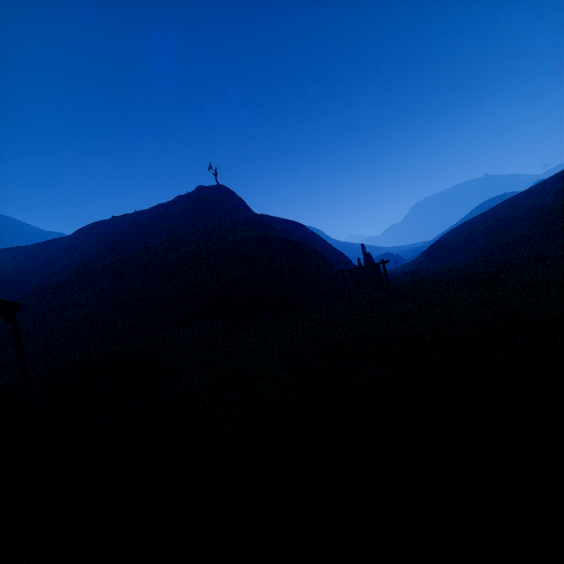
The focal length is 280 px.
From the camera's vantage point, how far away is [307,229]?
44406mm

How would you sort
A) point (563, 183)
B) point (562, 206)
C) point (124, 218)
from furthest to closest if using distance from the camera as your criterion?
point (124, 218), point (563, 183), point (562, 206)

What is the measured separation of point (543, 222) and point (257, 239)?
81.3ft

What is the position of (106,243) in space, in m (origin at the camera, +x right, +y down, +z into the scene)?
(-24.70, -5.39, 39.62)

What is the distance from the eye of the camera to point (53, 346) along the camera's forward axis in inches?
688

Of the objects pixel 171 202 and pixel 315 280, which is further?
pixel 171 202

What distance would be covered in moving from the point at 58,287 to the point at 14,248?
4748 centimetres

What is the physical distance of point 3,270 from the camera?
48031mm

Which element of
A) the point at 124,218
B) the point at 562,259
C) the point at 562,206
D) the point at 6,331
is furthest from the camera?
the point at 124,218

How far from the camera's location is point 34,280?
35.8 m

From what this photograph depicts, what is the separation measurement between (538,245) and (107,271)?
36.3 metres

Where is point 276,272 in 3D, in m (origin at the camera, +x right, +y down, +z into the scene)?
(-0.41, -0.66, 20.16)

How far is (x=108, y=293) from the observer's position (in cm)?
2584

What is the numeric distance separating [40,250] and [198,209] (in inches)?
1288

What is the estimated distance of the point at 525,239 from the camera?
23188mm

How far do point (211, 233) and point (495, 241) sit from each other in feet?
96.9

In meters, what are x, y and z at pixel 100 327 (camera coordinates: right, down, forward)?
(-11.42, 2.85, 17.70)

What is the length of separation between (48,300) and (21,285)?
15.3m

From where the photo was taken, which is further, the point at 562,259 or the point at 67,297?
the point at 67,297

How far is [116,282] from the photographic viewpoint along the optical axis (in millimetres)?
26000

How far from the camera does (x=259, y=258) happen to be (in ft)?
75.7

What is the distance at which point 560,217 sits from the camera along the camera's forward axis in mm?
23016

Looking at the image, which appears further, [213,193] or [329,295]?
[213,193]
